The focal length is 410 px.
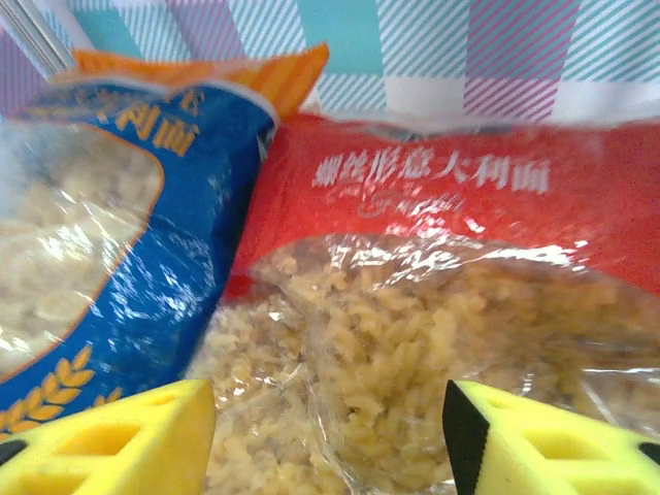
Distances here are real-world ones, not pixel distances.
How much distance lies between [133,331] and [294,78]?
142 mm

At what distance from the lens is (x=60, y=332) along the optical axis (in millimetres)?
138

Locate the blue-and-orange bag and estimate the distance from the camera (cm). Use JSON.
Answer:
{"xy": [113, 228], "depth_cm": 16.4}

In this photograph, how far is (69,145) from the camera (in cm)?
17.1

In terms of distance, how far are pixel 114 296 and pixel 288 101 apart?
0.122 metres

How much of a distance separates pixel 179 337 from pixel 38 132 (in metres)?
0.113

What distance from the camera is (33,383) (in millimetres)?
129

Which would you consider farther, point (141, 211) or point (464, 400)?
point (141, 211)

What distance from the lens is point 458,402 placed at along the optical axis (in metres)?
0.084

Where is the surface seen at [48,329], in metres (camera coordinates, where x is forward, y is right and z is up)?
(0.139, -0.095, -0.028)

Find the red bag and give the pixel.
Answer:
[443,268]

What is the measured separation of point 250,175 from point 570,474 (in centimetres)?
16.2

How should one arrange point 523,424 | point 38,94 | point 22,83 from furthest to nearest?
point 22,83 > point 38,94 > point 523,424

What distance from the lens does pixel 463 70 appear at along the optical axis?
41.1 cm

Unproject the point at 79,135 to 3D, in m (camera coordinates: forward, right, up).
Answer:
(0.171, -0.105, 0.048)

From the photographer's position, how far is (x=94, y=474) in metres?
0.056

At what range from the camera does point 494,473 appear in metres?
0.068

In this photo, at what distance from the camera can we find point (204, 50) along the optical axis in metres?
0.515

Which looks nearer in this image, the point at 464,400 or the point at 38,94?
the point at 464,400
